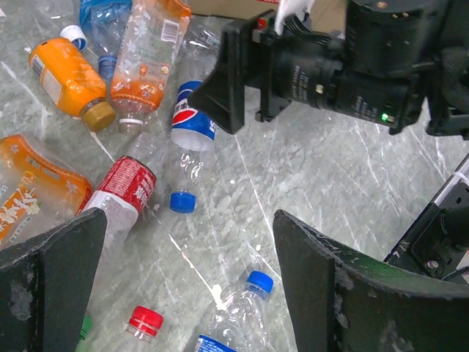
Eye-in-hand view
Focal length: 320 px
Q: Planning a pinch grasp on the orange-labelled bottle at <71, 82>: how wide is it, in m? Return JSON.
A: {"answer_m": 0.063}
